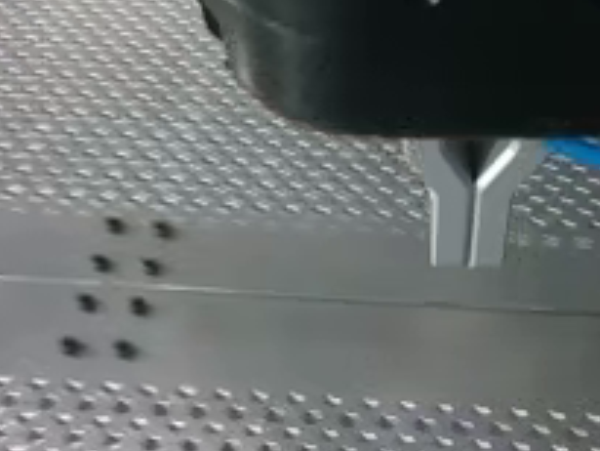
- How far away from the viewer does point column 528, row 402 sit?
- 47.3 cm
- From this vantage point, how far off is point column 121, row 259?
- 56.0 cm
- From where the camera sits, does point column 522, row 361 lie nearer than point column 215, row 194? Return a boolean.
- true
- What depth would a depth sensor at the camera report for point column 54, row 361?
- 51.2 cm
- please estimate depth for point column 288, row 212
- 57.9 cm
- the camera and point column 130, row 24 more than 40 cm apart? Return a boolean.
- true
- If you stretched a string from point column 522, row 361 straight to point column 288, row 212, how long would it be?
- 18.1 cm
